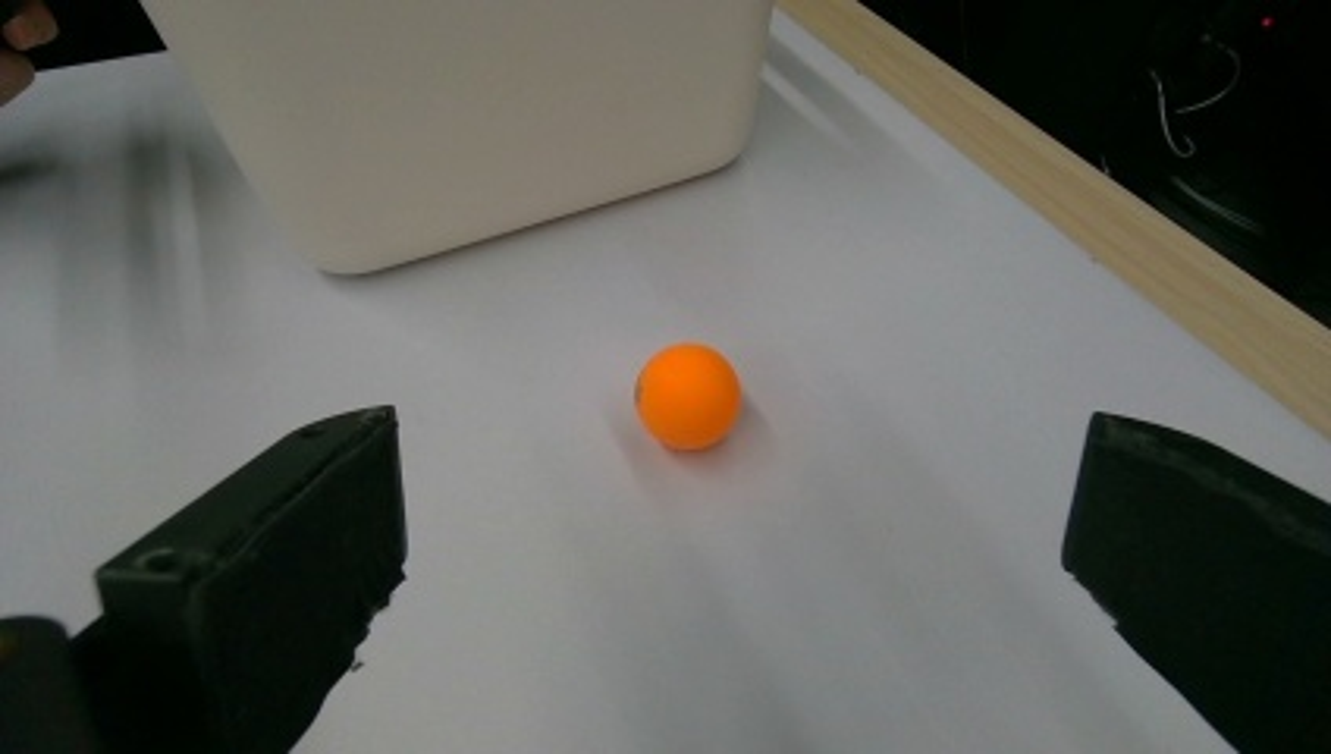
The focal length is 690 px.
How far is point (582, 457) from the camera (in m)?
0.267
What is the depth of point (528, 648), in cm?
22.2
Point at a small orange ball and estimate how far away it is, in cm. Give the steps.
Location: (685, 397)
Endpoints: (635, 395), (739, 395)
Apparent size = 739 − 635 = 104 px
Physical size ≈ 3.8 cm
Depth = focal length × physical size / apparent size = 690 × 3.8 / 104 = 25.2 cm
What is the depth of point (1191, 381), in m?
0.289
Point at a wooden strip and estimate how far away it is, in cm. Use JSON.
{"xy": [1254, 328], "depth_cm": 32.5}
